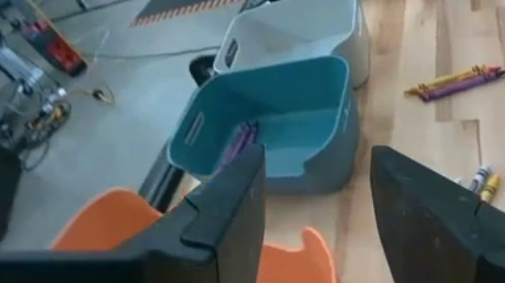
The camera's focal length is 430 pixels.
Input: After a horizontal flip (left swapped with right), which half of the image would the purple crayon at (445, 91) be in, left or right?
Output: left
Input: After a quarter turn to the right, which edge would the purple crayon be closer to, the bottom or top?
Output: bottom
